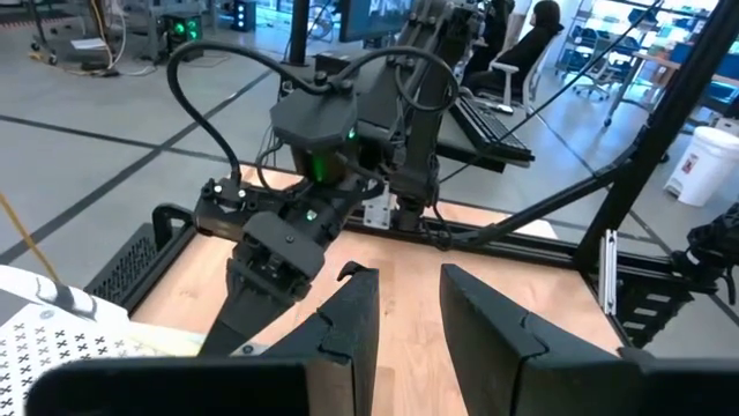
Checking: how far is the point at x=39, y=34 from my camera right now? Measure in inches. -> 148.3 inches or so.
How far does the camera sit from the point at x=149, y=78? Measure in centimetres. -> It's roughly 383.3 centimetres from the lens.
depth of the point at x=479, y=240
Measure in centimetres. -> About 72.0 centimetres from the camera.
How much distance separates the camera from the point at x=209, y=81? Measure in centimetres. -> About 406.3 centimetres.
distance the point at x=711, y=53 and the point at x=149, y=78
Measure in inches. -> About 176.3 inches, straight-line.
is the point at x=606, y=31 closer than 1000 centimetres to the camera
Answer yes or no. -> yes
